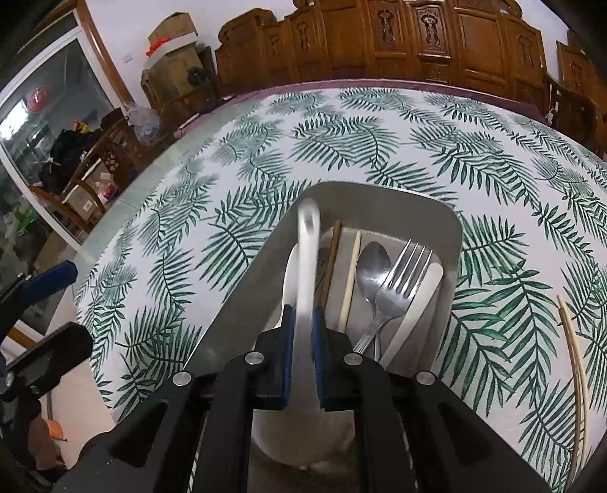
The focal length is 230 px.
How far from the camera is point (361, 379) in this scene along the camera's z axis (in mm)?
67

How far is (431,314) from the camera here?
0.147m

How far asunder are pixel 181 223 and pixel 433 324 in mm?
335

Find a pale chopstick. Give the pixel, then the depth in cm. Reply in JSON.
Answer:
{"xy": [350, 280], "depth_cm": 17.8}

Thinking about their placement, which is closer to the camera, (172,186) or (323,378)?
(323,378)

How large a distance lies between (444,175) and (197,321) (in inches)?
12.16

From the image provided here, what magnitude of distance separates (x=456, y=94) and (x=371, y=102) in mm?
608

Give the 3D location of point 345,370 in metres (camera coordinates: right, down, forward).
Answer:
(0.015, 0.040, 0.074)

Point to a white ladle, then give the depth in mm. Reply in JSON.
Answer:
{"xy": [306, 265], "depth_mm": 140}

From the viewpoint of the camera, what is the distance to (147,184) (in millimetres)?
491

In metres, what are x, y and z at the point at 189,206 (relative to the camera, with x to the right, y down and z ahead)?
(-0.177, -0.079, 0.333)

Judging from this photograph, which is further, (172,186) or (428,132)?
(172,186)

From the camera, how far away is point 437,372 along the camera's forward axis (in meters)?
0.124

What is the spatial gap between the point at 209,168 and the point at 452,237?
41.0 cm

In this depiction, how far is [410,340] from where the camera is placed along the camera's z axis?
143 mm

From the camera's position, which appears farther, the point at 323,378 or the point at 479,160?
the point at 479,160

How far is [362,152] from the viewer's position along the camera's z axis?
288mm

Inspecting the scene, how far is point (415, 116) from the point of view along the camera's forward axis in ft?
1.064

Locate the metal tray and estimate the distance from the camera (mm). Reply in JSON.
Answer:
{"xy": [451, 227], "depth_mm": 135}

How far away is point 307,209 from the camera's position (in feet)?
0.501
